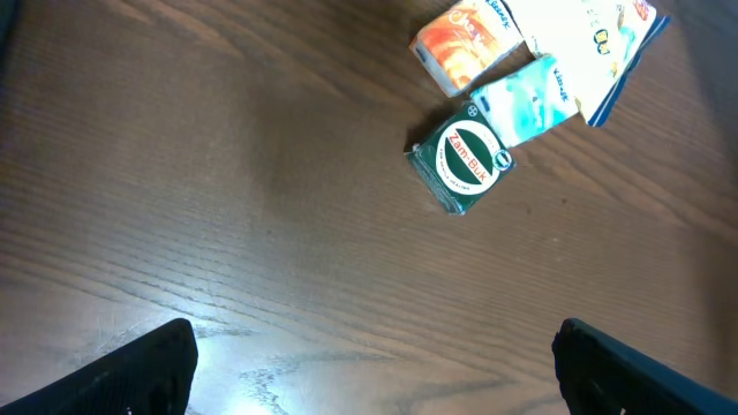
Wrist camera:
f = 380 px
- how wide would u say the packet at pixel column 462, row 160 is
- approximately 6.4 centimetres
